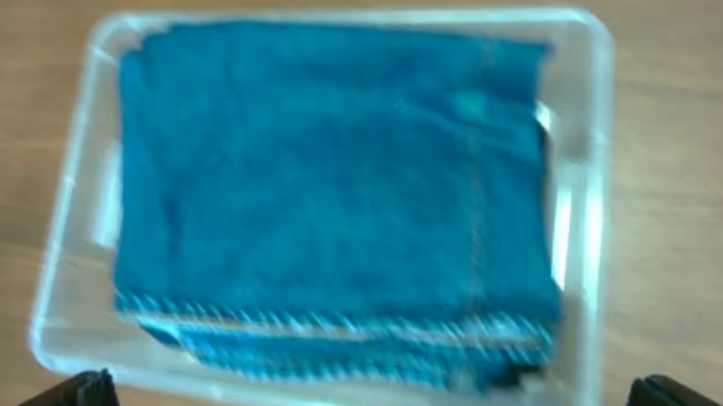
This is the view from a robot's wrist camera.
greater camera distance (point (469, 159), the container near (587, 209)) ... point (469, 159)
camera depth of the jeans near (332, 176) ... 379 mm
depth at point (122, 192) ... 401 mm
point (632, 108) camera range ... 464 mm
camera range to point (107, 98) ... 445 mm
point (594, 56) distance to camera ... 347 mm
